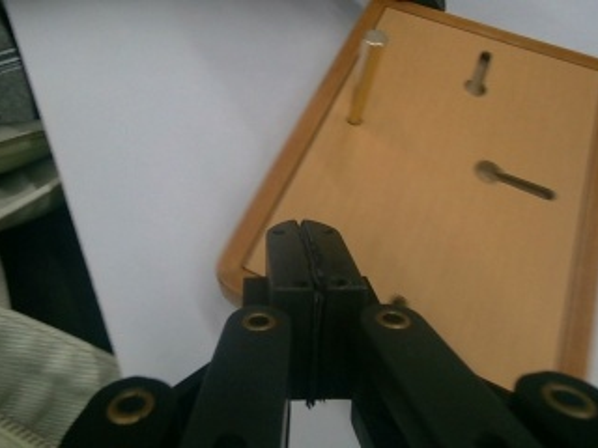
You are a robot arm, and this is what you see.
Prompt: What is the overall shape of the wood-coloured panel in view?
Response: Rectangular with rounded corners

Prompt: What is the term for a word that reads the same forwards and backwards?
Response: A palindrome

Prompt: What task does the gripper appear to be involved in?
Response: The gripper appears to be working with a rod standing on a board.

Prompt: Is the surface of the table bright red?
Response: No, it is not

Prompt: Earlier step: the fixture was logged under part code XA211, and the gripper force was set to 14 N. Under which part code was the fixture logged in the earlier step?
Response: The fixture was logged under part code XA211.

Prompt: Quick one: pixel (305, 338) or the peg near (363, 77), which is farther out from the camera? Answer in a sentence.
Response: The more distant is the peg near (363, 77).

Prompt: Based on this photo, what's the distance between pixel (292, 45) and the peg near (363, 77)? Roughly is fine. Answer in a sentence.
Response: My estimate is 6cm.

